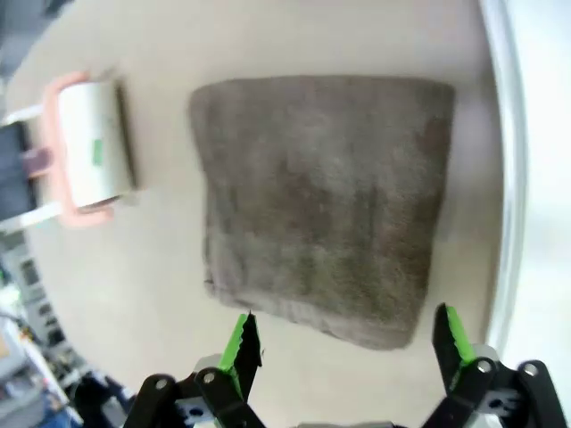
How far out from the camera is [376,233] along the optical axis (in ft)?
0.562

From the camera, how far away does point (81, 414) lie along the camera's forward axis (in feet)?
5.163

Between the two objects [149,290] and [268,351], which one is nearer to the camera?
[268,351]

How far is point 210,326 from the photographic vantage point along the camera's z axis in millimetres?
286

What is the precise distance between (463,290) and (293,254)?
0.345 feet

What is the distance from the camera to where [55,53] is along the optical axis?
0.303 metres

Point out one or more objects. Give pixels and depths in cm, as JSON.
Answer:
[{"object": "folded brown towel", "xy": [320, 197], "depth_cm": 18.2}]

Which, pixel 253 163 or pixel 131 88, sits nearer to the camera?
pixel 253 163

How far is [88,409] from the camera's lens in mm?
1652

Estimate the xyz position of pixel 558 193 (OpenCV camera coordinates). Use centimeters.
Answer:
(14.3, -1.5, 12.3)

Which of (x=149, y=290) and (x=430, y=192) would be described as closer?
(x=430, y=192)

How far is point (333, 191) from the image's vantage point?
6.99 inches

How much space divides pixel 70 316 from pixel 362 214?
588 millimetres

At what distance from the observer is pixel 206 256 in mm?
244

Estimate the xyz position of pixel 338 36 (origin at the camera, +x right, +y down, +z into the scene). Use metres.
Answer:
(0.032, -0.103, 0.157)

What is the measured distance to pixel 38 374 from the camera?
176.1cm

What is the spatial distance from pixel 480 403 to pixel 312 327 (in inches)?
5.90

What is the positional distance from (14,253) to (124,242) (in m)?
1.730
